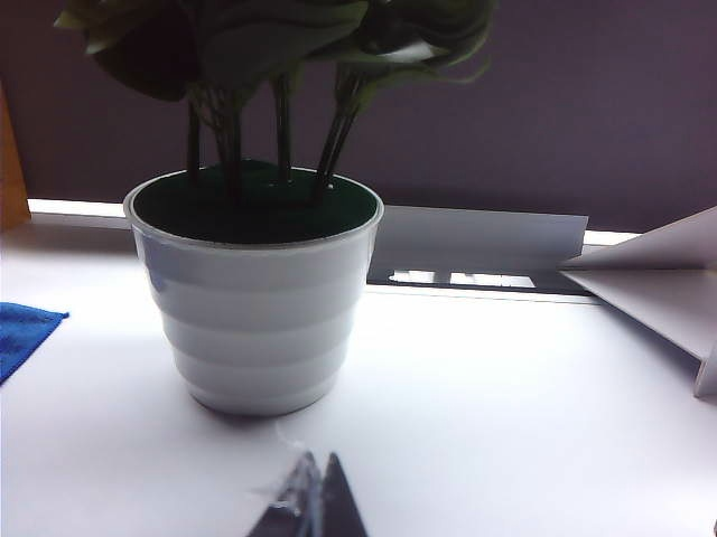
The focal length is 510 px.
[request] I want the one farther from the camera, the surface at [85, 520] or the lid seen at [661, 281].
[reply] lid seen at [661, 281]
[request] I want the one farther from the camera, the surface at [27, 219] or the white ribbed pot seen at [263, 303].
[reply] surface at [27, 219]
[request] I want the one farther from the camera, the blue cloth seen at [22, 337] or the white table seen at [504, 425].
[reply] blue cloth
[request] I want the one farther from the camera, the surface at [319, 55] or the surface at [542, 218].
[reply] surface at [542, 218]
[request] I want the one farther from the camera, the surface at [59, 340] or the surface at [359, 235].
[reply] surface at [59, 340]
